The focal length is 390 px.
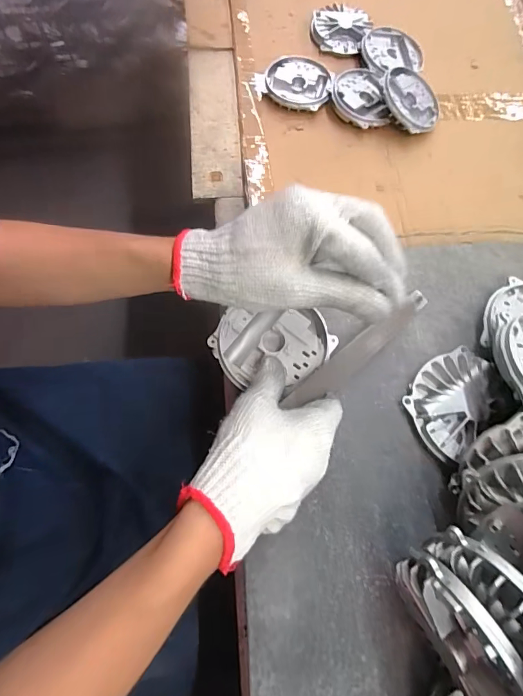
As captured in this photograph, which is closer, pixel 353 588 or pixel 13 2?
pixel 353 588

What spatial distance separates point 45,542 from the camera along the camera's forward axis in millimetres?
421

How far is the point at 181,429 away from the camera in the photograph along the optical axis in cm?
51.4

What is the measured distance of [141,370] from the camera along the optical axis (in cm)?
55.4

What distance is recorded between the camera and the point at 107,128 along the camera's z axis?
1.270m

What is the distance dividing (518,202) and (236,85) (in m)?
0.476

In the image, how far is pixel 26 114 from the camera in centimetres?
120.4

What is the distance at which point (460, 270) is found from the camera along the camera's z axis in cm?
45.5

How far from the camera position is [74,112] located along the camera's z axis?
4.020ft

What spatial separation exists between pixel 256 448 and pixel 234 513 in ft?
0.140

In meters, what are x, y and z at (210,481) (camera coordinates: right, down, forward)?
(-0.035, 0.087, 0.279)

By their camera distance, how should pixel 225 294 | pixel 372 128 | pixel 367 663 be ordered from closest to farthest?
1. pixel 225 294
2. pixel 367 663
3. pixel 372 128

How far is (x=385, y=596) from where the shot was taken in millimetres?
362

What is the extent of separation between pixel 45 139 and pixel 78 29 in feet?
1.237

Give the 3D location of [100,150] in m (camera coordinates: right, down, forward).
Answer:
(-0.580, -0.716, 1.312)

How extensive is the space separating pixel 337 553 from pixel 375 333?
0.198 meters

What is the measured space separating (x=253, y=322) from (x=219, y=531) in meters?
0.190

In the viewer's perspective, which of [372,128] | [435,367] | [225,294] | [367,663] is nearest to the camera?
[225,294]

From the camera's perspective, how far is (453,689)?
13.19 inches

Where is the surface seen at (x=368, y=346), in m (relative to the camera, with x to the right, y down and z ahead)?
(0.106, -0.005, 0.401)

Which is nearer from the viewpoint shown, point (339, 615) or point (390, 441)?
point (339, 615)

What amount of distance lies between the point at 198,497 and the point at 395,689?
0.745ft

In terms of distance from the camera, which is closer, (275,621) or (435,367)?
(275,621)
